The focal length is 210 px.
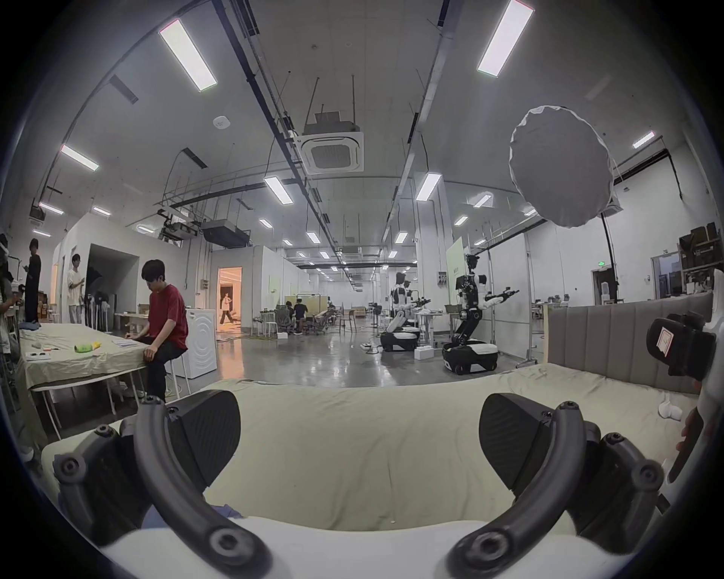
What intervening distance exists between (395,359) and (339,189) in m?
6.37

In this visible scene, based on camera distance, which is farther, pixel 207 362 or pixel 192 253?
pixel 192 253

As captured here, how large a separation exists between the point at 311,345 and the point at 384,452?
481.8 centimetres

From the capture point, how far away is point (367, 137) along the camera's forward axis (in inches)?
191.19

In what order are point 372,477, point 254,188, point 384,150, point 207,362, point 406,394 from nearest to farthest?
point 372,477
point 406,394
point 207,362
point 254,188
point 384,150

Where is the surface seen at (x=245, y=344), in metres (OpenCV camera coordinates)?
(-2.870, 1.330, 4.662)

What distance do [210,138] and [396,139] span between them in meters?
5.13

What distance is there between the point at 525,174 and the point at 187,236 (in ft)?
29.05

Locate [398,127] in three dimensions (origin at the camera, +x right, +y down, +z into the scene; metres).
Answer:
(0.940, -4.207, 4.423)

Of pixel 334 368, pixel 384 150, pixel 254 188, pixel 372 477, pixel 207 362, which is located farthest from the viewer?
pixel 384 150

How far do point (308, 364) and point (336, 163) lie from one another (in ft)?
11.18

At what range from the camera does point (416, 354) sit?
3373mm

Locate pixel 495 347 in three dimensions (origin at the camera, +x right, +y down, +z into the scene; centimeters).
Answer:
(173.1, 73.7, 237.5)

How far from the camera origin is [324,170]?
11.229 ft

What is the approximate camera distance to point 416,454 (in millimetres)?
449

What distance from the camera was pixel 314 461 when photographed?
0.42 m

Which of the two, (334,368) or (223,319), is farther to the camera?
(223,319)

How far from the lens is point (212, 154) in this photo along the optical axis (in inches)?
174.47

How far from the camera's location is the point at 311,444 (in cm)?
50.3

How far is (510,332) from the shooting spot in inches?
108.10

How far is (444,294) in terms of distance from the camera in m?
6.12

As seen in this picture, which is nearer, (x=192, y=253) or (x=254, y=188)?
(x=254, y=188)

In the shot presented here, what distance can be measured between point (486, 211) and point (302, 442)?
9.87 meters
